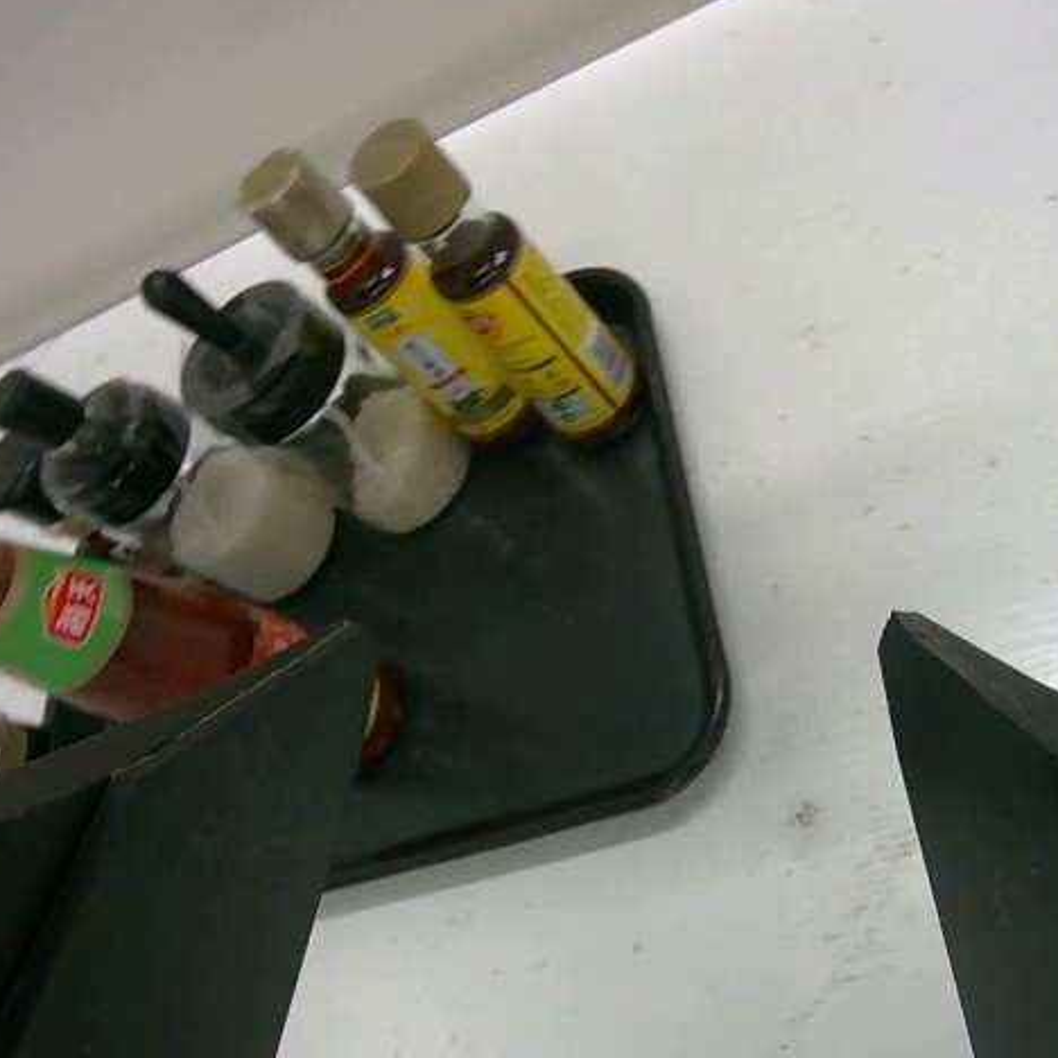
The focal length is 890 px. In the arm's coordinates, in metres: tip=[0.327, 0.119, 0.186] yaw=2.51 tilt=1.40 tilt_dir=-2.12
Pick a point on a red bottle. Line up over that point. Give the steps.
Red bottle: at (120, 634)
Spot straight below the gripper: (863, 814)
Offset right in the picture ~ -0.187 m
Offset up in the picture ~ 0.046 m
Picture right, in the arm's axes = (cos(yaw), sin(yaw)) = (cos(2.51), sin(2.51)) = (-0.807, 0.590)
Picture up, in the arm's axes = (-sin(yaw), cos(yaw)) = (-0.590, -0.807)
Move = offset right * picture right + offset up * picture up = -0.187 * (-0.807, 0.590) + 0.046 * (-0.590, -0.807) = (0.124, -0.147) m
New position = tip + move = (0.327, 0.119) + (0.124, -0.147) = (0.451, -0.028) m
Distance to move = sqrt(0.124**2 + (-0.147)**2) = 0.192 m
Lined up to begin with (within 0.02 m)? 0.192 >= 0.02, so no
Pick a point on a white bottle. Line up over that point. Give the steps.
White bottle: at (267, 482)
Spot straight below the gripper: (863, 814)
Offset right in the picture ~ -0.234 m
Offset up in the picture ~ 0.154 m
Picture right, in the arm's axes = (cos(yaw), sin(yaw)) = (cos(2.51), sin(2.51)) = (-0.807, 0.590)
Picture up, in the arm's axes = (-sin(yaw), cos(yaw)) = (-0.590, -0.807)
Move = offset right * picture right + offset up * picture up = -0.234 * (-0.807, 0.590) + 0.154 * (-0.590, -0.807) = (0.098, -0.262) m
New position = tip + move = (0.327, 0.119) + (0.098, -0.262) = (0.425, -0.143) m
Distance to move = sqrt(0.098**2 + (-0.262)**2) = 0.280 m
Lined up to begin with (within 0.02 m)? 0.280 >= 0.02, so no
